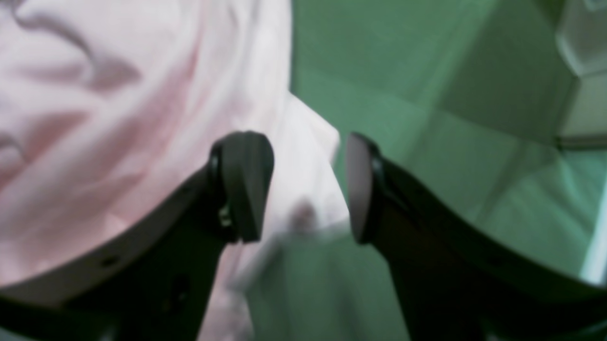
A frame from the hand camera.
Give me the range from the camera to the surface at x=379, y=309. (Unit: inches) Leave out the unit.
9.8
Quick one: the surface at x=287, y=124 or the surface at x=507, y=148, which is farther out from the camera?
surface at x=507, y=148
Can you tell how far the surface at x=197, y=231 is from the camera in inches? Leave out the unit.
3.1
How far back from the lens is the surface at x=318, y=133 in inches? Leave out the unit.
9.2
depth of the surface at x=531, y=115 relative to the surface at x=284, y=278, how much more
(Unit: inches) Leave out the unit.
3.2
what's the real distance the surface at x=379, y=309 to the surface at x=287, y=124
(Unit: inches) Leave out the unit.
7.7
